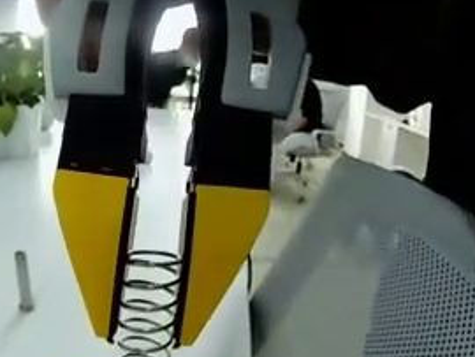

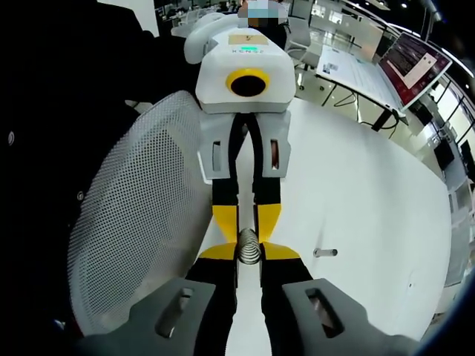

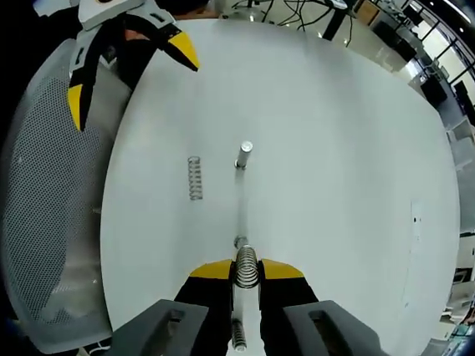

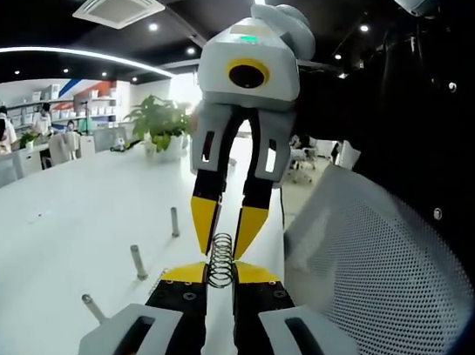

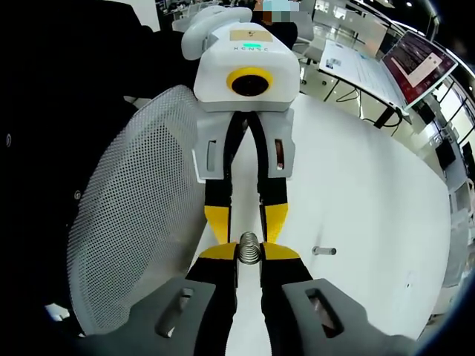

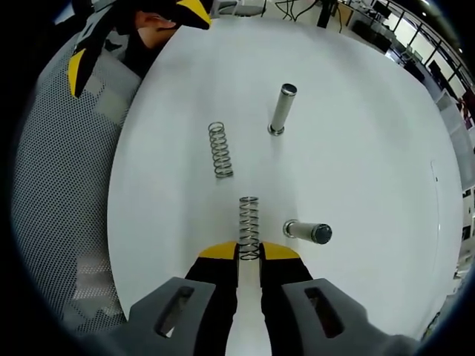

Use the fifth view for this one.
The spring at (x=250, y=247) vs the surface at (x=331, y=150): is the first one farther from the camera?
no
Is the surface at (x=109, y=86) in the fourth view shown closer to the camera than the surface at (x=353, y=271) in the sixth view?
no
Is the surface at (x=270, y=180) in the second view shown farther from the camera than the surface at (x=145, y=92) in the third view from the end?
no
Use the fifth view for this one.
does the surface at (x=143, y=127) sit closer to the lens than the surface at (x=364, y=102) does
yes
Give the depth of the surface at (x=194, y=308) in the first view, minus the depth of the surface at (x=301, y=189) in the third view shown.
-12.9 centimeters
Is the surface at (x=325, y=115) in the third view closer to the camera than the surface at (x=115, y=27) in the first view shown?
no
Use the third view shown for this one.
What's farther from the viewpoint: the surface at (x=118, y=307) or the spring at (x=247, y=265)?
the surface at (x=118, y=307)
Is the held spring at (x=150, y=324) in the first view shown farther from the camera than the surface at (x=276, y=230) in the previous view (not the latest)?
no
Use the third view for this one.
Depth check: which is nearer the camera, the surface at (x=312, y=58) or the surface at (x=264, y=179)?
the surface at (x=264, y=179)
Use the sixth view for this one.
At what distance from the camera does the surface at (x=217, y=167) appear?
14.0 centimeters
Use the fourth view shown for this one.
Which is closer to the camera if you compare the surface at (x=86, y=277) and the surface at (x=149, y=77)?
the surface at (x=86, y=277)
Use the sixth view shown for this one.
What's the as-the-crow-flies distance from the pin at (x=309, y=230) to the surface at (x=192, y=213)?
9.4 centimeters
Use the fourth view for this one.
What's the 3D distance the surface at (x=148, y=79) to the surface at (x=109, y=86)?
142.6 centimeters
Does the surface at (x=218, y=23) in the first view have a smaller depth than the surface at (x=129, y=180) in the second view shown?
yes
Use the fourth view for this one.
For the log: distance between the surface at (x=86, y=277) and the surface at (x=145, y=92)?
660.2 centimeters
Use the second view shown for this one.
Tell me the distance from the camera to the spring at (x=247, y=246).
10.8 centimeters
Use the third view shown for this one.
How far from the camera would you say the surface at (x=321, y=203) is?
22.0 centimeters
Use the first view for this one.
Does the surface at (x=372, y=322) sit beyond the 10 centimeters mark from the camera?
yes
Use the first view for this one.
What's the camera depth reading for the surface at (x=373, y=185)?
28.6 centimeters
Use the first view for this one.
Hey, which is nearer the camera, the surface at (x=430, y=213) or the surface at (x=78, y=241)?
the surface at (x=78, y=241)
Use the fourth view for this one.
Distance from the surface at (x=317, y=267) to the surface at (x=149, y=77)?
675.8 centimeters
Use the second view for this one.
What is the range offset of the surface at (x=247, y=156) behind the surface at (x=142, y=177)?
14.7 centimeters
